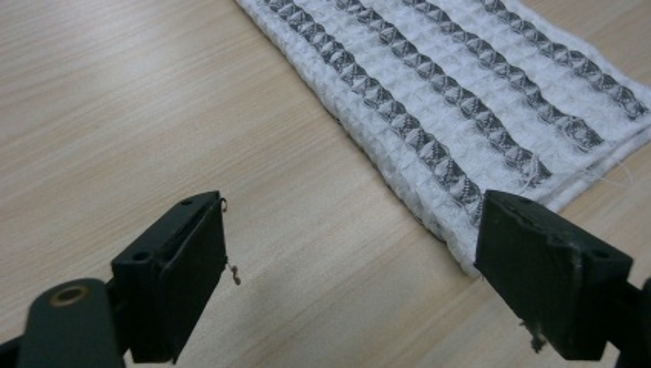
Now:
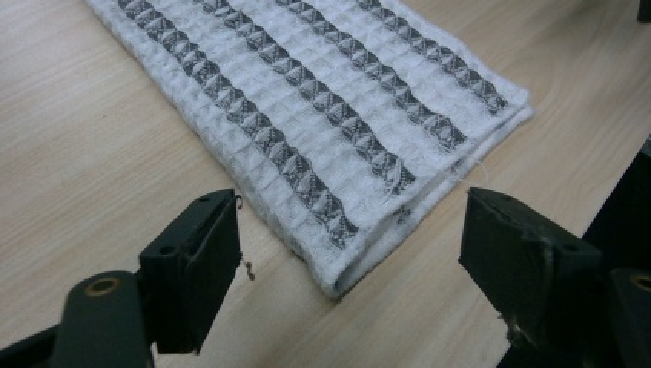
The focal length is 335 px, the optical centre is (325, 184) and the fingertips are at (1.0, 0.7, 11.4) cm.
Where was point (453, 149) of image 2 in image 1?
[590, 150]
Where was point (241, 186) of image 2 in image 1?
[380, 165]
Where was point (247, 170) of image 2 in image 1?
[388, 151]
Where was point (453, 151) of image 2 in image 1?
[590, 151]
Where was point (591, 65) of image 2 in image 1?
out of view
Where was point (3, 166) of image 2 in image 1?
[166, 132]
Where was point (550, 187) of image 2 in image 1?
out of view
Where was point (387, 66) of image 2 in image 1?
[514, 66]
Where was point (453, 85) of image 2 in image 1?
[586, 88]
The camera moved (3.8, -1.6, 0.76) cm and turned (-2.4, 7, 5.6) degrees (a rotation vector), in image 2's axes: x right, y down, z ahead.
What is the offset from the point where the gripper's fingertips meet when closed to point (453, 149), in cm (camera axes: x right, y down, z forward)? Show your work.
In image 1: (590, 150)
Lens distortion: small
Corrected for the turn = (590, 150) rotated by (2.4, -7, -5.6) degrees = (526, 117)
Disparity in x = 526 - 453 = 73 px
Pixels from centre = 526 - 325 = 201 px
Depth = (focal length * move right - pixels from centre * move ahead) / disparity = (335 * 3.8 - 201 * 0.76) / 73 = (1273 - 152.76) / 73 = 1120.24 / 73 = 15.3 cm
Right of the camera = (x - centre x) * depth / focal length = (453 - 325) * 15.3 / 335 = 5.8 cm
Down from the camera = (y - centre y) * depth / focal length = (149 - 184) * 15.3 / 335 = -1.6 cm
Offset = (right, down, depth) - fingertips = (5.8, -1.6, 15.3) - (1.0, 0.7, 11.4) = (4.8, -2.3, 3.9) cm
If I closed now, would that point be between the fingertips? no
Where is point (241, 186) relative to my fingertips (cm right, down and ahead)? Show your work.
In image 1: (380, 165)
Lens distortion: small
Corrected for the turn = (380, 165) rotated by (2.4, -7, -5.6) degrees = (336, 148)
Disparity in x = 336 - 241 = 95 px
Pixels from centre = 336 - 325 = 11 px
Depth = (focal length * move right - pixels from centre * move ahead) / disparity = (335 * 3.8 - 11 * 0.76) / 95 = (1273 - 8.36) / 95 = 1264.64 / 95 = 13.3 cm
Right of the camera = (x - centre x) * depth / focal length = (241 - 325) * 13.3 / 335 = -3.3 cm
Down from the camera = (y - centre y) * depth / focal length = (186 - 184) * 13.3 / 335 = 0.1 cm
Offset = (right, down, depth) - fingertips = (-3.3, 0.1, 13.3) - (1.0, 0.7, 11.4) = (-4.3, -0.6, 1.9) cm
If I closed now, would that point be between the fingertips? no
